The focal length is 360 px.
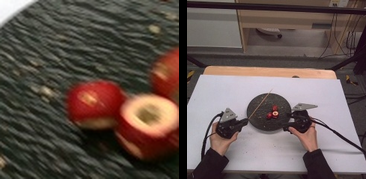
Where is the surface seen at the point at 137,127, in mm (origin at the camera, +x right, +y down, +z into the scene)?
(21, 17, 163)

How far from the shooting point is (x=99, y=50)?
0.233 metres

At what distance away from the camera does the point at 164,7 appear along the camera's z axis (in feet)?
0.797

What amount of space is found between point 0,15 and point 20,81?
101 millimetres

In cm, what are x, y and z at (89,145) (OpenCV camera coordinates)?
(0.0, 2.9, 18.4)

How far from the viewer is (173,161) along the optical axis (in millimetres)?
168

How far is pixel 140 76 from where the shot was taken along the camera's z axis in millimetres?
212

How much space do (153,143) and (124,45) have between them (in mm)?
88

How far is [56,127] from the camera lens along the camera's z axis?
0.643ft

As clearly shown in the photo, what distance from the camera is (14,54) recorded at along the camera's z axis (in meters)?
0.236

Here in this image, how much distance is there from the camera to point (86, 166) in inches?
6.85

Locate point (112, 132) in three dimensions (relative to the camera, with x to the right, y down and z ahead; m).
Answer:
(0.012, 0.023, 0.188)

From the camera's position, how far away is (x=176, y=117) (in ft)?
0.537

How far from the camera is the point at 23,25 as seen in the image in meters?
0.250
